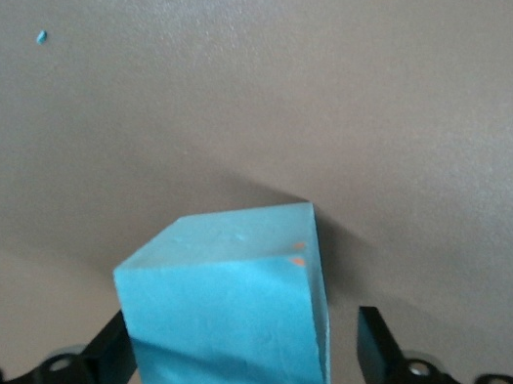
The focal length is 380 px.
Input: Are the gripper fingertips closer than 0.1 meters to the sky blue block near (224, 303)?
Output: yes
